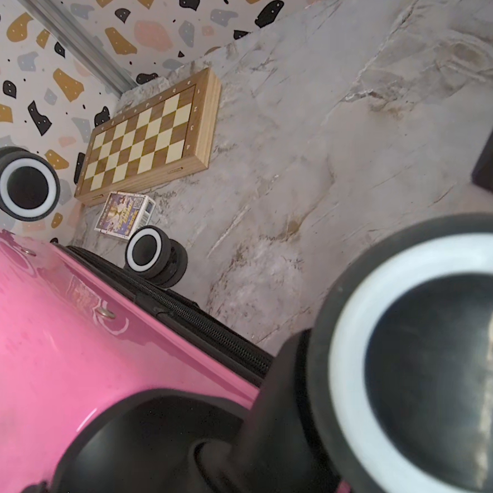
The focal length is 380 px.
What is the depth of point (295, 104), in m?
0.399
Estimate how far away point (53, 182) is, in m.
0.238
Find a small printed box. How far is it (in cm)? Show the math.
Location: (127, 209)
Edge pixels: (117, 237), (133, 193)
Apparent size = √((133 - 117)² + (237 - 193)²) = 47 px
Actual size ≈ 5.9 cm
Distance = focal length × actual size / apparent size = 380 × 5.9 / 47 = 47.7 cm
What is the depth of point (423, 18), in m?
0.339
